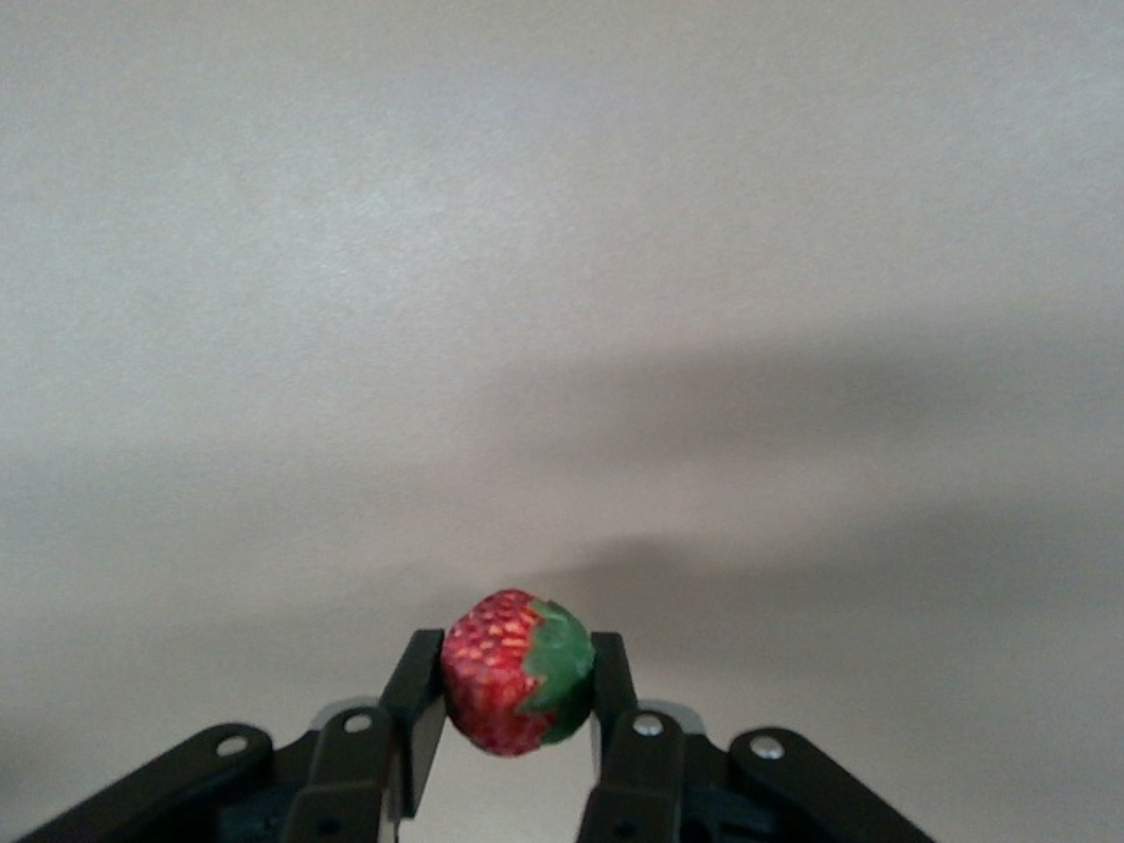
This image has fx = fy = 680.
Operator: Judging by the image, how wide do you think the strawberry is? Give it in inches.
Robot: 1.2
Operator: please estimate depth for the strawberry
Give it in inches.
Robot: 5.2
